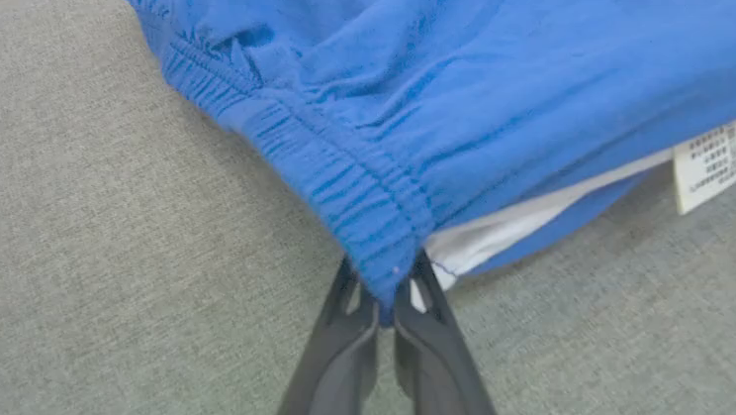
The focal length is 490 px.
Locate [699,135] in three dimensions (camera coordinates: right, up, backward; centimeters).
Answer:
(9.7, 2.1, -14.0)

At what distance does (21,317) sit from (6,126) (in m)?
0.088

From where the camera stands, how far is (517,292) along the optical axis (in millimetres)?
148

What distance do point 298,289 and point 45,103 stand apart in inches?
5.51

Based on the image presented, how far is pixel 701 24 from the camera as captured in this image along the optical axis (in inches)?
5.85

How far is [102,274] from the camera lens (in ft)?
0.509

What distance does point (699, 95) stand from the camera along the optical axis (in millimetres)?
136

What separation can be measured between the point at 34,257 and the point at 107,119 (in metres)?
0.061

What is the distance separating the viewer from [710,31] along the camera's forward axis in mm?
145

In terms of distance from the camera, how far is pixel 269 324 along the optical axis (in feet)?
0.476

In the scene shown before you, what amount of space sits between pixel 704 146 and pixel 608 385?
79 millimetres

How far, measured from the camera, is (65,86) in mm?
202

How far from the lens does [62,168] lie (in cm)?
17.8

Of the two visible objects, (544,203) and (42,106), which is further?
(42,106)

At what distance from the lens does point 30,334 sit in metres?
0.146

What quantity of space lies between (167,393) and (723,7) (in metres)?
0.215

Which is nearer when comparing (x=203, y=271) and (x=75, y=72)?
(x=203, y=271)

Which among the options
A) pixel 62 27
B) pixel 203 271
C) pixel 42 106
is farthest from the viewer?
pixel 62 27

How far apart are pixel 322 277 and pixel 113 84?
5.02 inches

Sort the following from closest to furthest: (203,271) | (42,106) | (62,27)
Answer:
1. (203,271)
2. (42,106)
3. (62,27)

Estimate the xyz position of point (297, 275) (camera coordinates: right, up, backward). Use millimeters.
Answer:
(-23, -22, -153)

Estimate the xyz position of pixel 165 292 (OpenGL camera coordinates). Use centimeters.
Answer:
(-6.4, -2.7, -15.1)

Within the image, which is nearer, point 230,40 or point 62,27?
point 230,40
